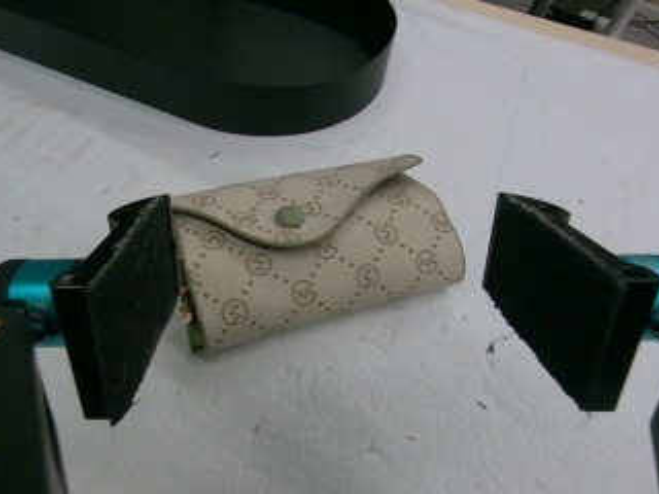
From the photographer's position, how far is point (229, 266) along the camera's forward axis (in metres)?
0.149

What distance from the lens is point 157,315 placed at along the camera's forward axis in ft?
0.308

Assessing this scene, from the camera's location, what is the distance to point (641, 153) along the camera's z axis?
0.852 feet

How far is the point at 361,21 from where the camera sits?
295 mm

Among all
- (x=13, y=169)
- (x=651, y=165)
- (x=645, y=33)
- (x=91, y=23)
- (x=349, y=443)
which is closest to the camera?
(x=349, y=443)

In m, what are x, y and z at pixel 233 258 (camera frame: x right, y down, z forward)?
(-0.033, 0.004, 0.150)

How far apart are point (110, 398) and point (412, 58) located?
28.0 centimetres

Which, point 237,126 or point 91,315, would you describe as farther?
point 237,126

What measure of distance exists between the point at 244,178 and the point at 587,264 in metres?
0.158

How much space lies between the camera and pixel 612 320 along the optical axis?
7.7 centimetres

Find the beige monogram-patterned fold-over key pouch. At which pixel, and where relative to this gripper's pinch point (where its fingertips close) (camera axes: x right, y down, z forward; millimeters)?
(318, 252), offset (-4, -5, 44)

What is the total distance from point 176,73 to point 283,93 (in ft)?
0.171

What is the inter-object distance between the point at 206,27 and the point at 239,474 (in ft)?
0.878

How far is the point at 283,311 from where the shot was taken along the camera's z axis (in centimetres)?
15.1

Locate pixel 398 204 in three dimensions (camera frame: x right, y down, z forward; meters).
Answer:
(0.026, -0.016, 0.175)

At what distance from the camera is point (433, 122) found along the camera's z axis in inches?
10.00

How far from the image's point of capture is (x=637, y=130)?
0.896ft

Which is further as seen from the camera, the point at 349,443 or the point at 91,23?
the point at 91,23
